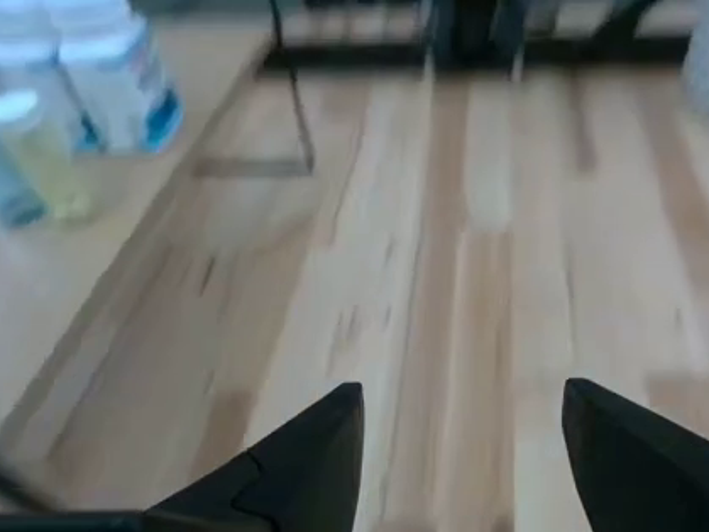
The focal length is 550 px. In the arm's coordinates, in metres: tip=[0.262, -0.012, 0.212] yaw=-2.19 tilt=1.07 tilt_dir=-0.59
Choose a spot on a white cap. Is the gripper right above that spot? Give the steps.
White cap: at (12, 112)
Where the gripper would land: below the image
Offset right in the image ≈ -0.189 m
Offset up in the image ≈ 0.167 m
Image right, in the arm's axes = (cos(yaw), sin(yaw)) = (cos(-2.19), sin(-2.19)) = (-0.580, -0.814)
Image up, in the arm's axes = (-sin(yaw), cos(yaw)) = (0.814, -0.580)
Move = offset right * image right + offset up * image up = -0.189 * (-0.580, -0.814) + 0.167 * (0.814, -0.580) = (0.246, 0.057) m
Goal = tip + move = (0.262, -0.012) + (0.246, 0.057) = (0.508, 0.045) m
Distance to move = sqrt(0.246^2 + 0.057^2) = 0.253 m
Lined up (within 0.02 m)? 0.253 >= 0.02, so no
